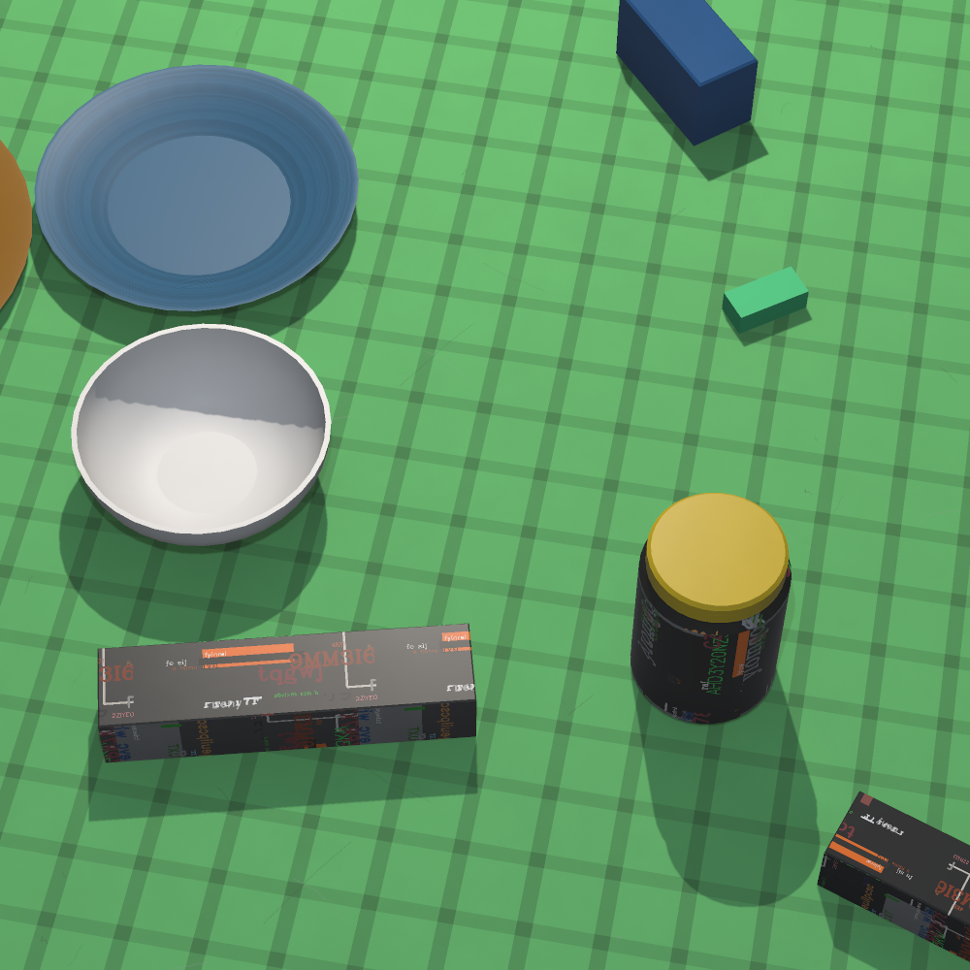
is the jar located at <710, 608> further away than 1 m from cam
(A) No
(B) Yes
B
Range to the block located at <764, 300>?
(A) 1.13 m
(B) 0.53 m
(C) 1.65 m
(D) 0.77 m
C
How far away from the viewer does the bowl located at <201, 434> sit?
(A) 0.78 m
(B) 1.61 m
(C) 0.37 m
(D) 3.35 m
B
How far away from the viewer does point <194, 261> sit?
(A) 1.68 m
(B) 2.93 m
(C) 0.56 m
(D) 0.97 m
A
